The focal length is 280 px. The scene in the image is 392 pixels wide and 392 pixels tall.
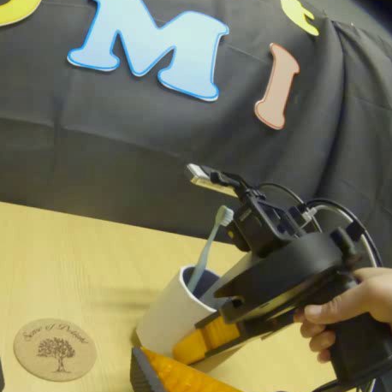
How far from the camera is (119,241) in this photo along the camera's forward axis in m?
0.554

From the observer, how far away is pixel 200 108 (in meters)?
0.793

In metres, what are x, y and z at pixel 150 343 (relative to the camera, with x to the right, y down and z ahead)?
(-0.039, 0.196, 0.282)

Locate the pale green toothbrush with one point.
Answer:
[210,244]

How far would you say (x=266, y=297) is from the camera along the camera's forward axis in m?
0.198

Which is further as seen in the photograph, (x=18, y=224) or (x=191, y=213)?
(x=191, y=213)

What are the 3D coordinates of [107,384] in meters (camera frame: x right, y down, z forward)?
(-0.071, 0.227, 0.220)

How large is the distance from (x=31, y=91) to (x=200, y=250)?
64.2cm

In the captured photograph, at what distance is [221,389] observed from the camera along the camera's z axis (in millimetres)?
95

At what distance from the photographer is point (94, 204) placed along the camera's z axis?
73.5 cm

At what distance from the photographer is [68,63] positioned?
59.9 cm

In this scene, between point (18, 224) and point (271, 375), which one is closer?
point (271, 375)

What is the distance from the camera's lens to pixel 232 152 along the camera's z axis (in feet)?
2.896

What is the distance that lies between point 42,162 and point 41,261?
38.7 cm

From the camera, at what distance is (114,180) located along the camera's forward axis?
2.435 ft

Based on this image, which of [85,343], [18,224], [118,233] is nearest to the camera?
[85,343]

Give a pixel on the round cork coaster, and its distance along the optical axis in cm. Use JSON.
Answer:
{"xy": [55, 349], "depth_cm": 22.4}

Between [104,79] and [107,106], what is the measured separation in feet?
0.292

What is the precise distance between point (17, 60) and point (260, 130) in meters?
0.763

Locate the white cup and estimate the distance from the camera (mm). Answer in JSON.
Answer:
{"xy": [172, 313], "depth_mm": 279}
